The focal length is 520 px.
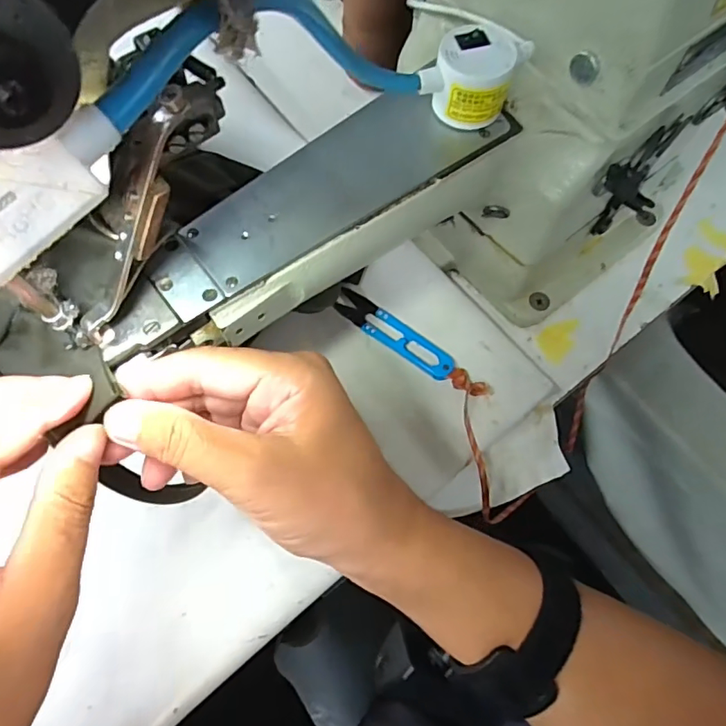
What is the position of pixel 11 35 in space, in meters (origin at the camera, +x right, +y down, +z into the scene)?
(-0.058, -0.054, 0.085)

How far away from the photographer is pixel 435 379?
0.351m

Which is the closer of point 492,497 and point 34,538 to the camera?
point 34,538

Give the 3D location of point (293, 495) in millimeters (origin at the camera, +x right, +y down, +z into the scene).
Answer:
(-26, 50, 195)

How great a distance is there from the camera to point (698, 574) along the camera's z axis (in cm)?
68.3

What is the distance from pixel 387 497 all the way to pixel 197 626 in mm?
171

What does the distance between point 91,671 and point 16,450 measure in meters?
0.181

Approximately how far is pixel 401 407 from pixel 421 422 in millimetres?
17

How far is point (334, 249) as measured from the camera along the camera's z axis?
24.6 cm

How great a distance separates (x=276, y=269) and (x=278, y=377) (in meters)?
0.054

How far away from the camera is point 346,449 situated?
0.209m

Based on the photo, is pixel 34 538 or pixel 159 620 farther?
pixel 159 620

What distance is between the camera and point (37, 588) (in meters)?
0.173

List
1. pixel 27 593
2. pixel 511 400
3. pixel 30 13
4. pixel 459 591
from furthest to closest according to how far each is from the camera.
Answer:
pixel 511 400 → pixel 459 591 → pixel 27 593 → pixel 30 13

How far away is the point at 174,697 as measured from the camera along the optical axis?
0.952ft

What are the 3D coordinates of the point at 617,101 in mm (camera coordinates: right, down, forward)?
(121, -125, 247)

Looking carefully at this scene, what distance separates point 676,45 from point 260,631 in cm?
36.4

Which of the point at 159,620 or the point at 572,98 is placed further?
the point at 159,620

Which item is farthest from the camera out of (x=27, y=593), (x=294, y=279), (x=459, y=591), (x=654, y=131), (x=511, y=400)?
(x=511, y=400)

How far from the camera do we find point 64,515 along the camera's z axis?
185 mm

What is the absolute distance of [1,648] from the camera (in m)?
0.163

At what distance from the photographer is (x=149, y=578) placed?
30.9 centimetres

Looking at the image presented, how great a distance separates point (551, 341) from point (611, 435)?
0.326 metres
